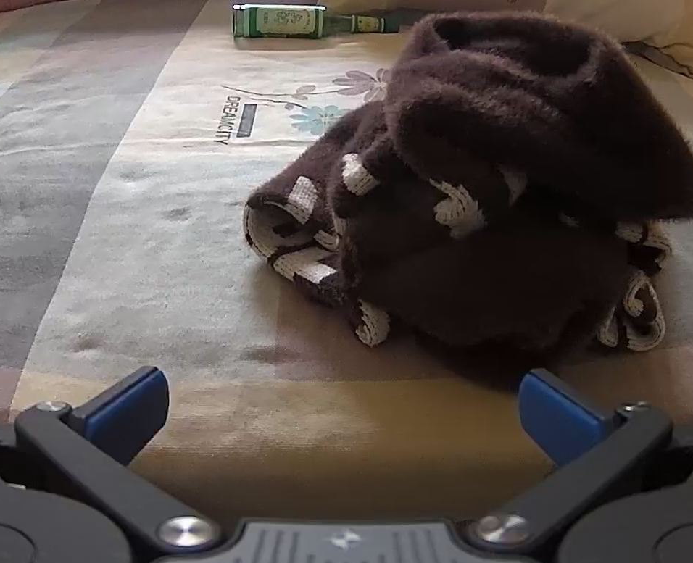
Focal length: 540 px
Find the distance between the spot at (607, 6) and the spot at (269, 264). (Unit: cm) Use a full sentence. Answer: Between the spot at (607, 6) and the spot at (269, 264), the distance is 68.0 centimeters.
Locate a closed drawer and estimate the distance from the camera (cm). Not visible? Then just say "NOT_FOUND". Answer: NOT_FOUND
Report the depth value at the green bottle. (Unit: cm) Use a full sentence. Not visible? Then just say "NOT_FOUND". Answer: The camera depth at the green bottle is 68.3 centimeters.
At what distance from the camera does the spot at (178, 133) appear in cm? Use a full sentence. Answer: The spot at (178, 133) is at a depth of 50.3 centimeters.
